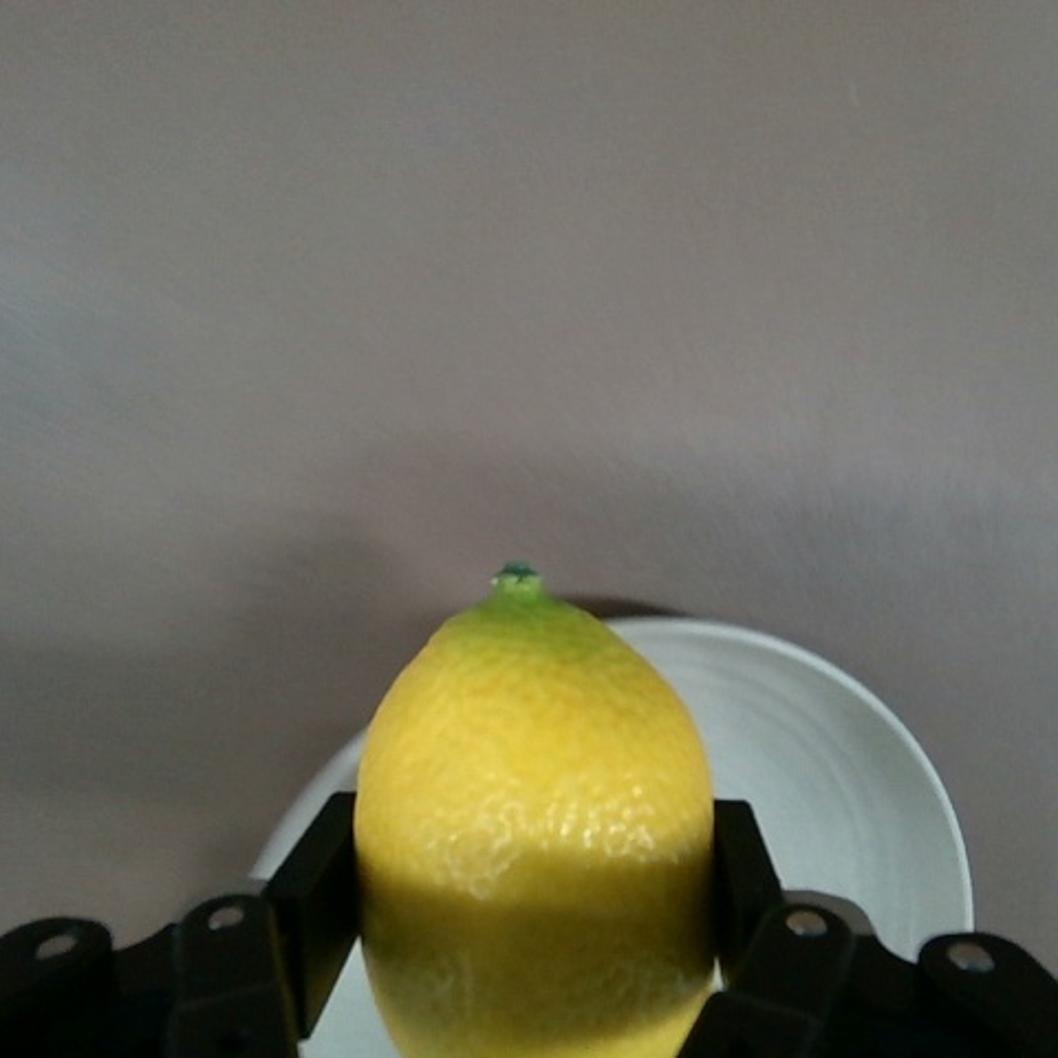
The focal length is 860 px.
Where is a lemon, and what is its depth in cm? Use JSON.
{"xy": [534, 794], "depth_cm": 12.6}
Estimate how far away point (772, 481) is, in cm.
23.7
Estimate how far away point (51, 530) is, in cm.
19.5
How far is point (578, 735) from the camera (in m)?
0.132
